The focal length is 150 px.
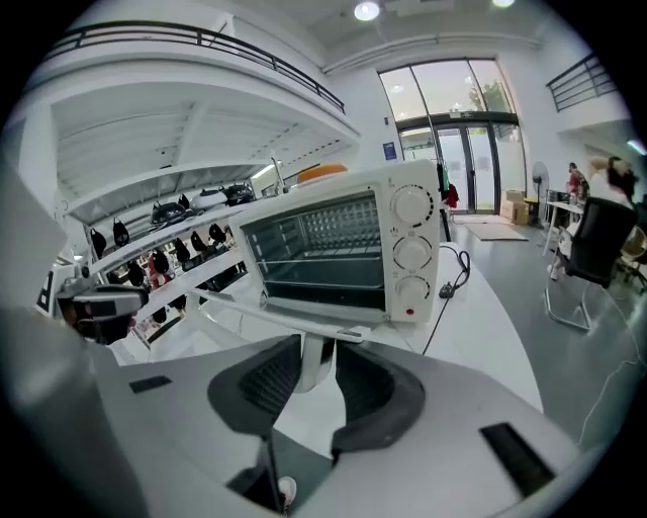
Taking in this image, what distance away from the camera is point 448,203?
2974mm

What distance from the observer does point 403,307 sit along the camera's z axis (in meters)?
0.228

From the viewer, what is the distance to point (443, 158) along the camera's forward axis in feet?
9.009

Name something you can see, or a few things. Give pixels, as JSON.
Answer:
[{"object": "door handle", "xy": [283, 316]}]

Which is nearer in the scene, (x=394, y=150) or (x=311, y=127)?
(x=311, y=127)

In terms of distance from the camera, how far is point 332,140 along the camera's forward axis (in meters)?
3.470

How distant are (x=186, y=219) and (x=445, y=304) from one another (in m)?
1.410

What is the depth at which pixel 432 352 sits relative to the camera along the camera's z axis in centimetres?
19.1

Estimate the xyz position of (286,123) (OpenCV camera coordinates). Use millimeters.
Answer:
(-623, -2527, 2186)

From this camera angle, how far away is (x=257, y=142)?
249.8 centimetres

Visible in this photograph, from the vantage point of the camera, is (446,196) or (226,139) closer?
(226,139)

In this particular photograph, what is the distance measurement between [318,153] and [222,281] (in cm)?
433.0

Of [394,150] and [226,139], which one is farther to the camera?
[394,150]

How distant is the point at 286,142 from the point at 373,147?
2.269 meters

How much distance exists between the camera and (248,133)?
2065 millimetres

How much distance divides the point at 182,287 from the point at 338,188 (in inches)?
50.39

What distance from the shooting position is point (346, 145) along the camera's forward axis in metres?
3.559

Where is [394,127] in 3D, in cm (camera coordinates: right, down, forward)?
(185.6, -335.8, 285.6)
